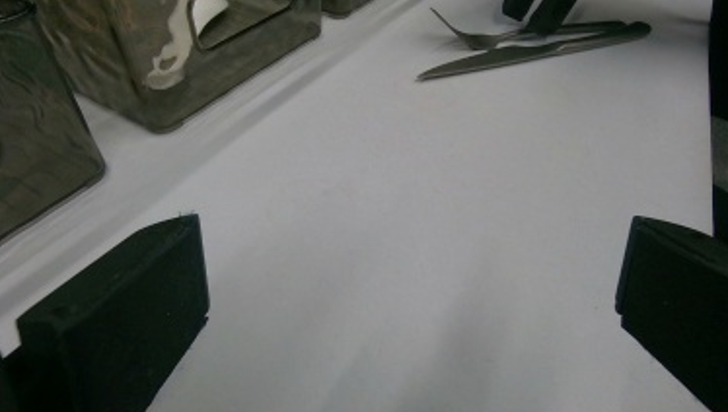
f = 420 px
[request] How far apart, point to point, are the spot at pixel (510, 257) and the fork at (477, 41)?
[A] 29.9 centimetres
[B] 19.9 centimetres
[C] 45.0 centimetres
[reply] [B]
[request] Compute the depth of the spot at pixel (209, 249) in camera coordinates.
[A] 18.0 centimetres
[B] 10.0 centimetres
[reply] [A]
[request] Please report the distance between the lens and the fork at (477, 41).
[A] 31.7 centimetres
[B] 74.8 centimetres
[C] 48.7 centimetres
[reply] [A]
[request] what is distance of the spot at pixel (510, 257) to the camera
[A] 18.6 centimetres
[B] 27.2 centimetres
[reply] [A]
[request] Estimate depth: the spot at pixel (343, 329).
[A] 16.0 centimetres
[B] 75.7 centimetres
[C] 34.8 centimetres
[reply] [A]
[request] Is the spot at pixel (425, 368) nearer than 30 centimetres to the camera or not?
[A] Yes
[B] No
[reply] [A]
